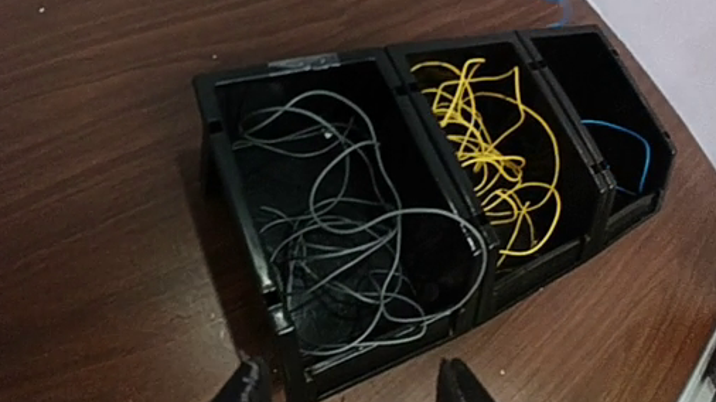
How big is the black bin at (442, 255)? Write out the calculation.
Actual size ~ 18.0 cm
Edge pixels: (293, 60), (405, 358)
Apparent size = sqrt((405 - 293)**2 + (358 - 60)**2) = 318 px
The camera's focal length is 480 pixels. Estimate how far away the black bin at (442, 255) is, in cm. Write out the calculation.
Distance from the camera = focal length * actual size / apparent size = 480 * 18.0 / 318 = 27.2 cm
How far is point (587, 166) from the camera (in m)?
0.300
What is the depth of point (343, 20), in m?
0.411
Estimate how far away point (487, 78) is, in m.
0.344
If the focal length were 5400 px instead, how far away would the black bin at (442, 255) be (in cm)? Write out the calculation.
Distance from the camera = focal length * actual size / apparent size = 5400 * 18.0 / 318 = 305.7 cm
